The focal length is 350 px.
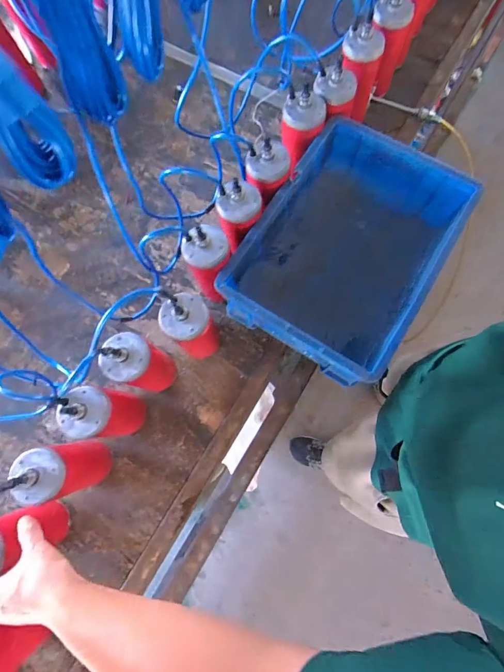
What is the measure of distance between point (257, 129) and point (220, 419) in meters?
0.658

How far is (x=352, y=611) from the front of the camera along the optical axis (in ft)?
3.952

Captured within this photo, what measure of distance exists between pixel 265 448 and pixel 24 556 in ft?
1.213

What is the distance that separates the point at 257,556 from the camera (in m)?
1.251

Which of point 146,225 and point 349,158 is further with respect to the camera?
point 146,225

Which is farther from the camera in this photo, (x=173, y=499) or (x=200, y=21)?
(x=173, y=499)

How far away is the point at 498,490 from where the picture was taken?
0.225m

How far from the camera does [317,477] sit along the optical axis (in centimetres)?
134.0

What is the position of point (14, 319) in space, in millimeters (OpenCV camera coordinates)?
(-480, -33, 698)

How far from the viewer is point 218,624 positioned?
12.56 inches

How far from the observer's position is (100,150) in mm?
735

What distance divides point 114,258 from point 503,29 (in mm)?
1046

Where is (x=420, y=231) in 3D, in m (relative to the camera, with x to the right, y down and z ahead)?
(0.332, -0.206, 0.681)

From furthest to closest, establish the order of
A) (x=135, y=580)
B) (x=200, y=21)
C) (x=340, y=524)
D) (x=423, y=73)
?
1. (x=340, y=524)
2. (x=423, y=73)
3. (x=135, y=580)
4. (x=200, y=21)

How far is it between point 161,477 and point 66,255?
0.496m

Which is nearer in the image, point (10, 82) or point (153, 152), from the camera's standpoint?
point (10, 82)

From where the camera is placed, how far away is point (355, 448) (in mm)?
653

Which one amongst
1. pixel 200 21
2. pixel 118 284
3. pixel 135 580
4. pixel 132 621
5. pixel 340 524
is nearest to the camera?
pixel 132 621

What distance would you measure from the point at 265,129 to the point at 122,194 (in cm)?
35.4

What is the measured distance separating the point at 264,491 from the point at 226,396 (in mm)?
822

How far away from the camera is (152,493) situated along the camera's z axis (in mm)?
618

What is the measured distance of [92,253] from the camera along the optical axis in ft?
2.379

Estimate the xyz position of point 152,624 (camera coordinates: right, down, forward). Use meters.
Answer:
(-0.092, 0.268, 0.321)
